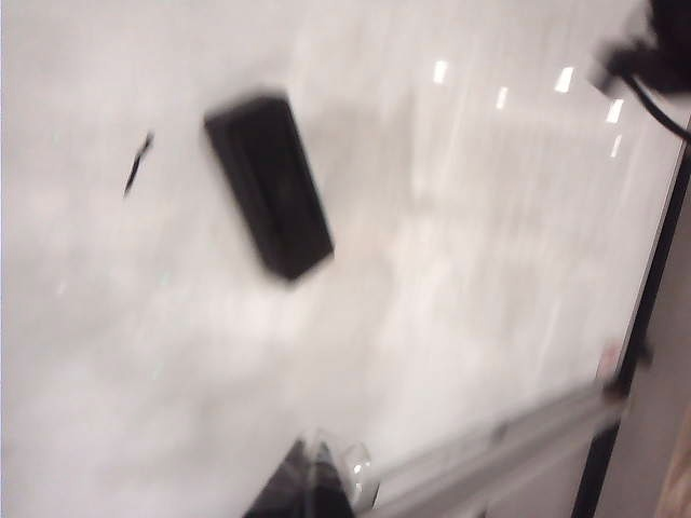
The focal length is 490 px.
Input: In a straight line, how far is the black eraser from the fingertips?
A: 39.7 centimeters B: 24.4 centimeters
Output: B
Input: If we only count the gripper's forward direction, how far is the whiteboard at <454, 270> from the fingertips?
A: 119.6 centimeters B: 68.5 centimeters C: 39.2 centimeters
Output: C
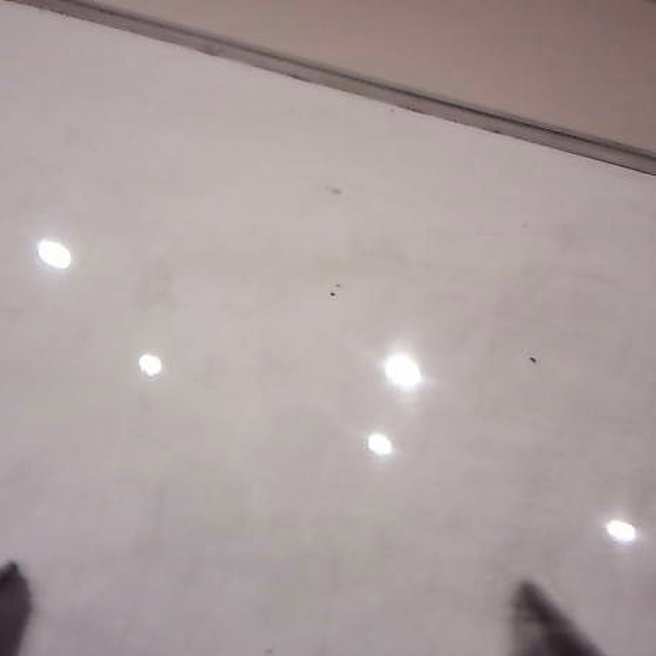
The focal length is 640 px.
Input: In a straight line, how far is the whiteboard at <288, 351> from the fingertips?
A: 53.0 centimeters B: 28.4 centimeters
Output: B
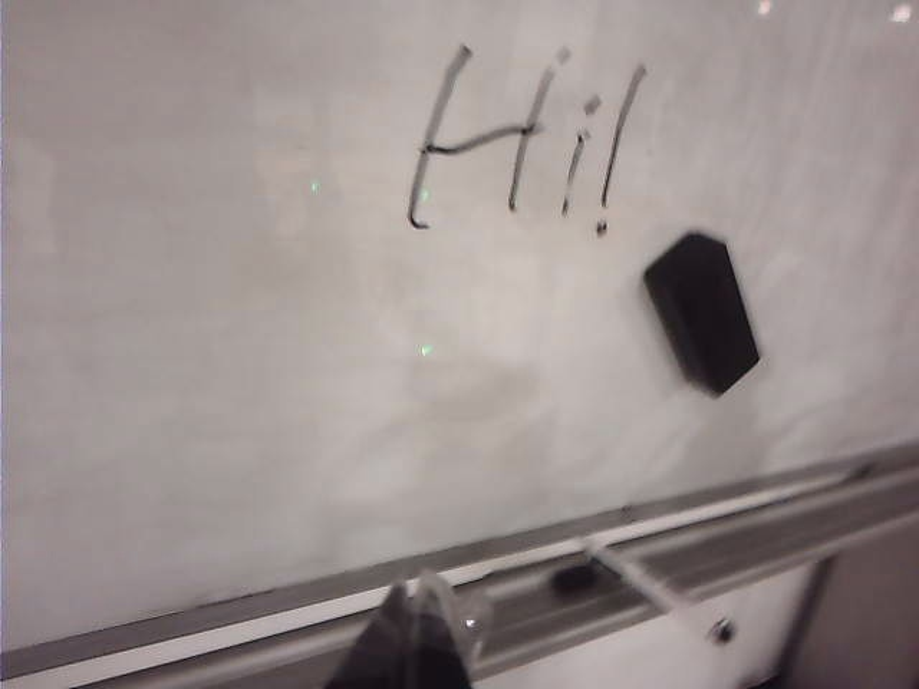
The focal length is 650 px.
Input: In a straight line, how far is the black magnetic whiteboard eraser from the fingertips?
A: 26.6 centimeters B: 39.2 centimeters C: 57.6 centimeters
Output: B
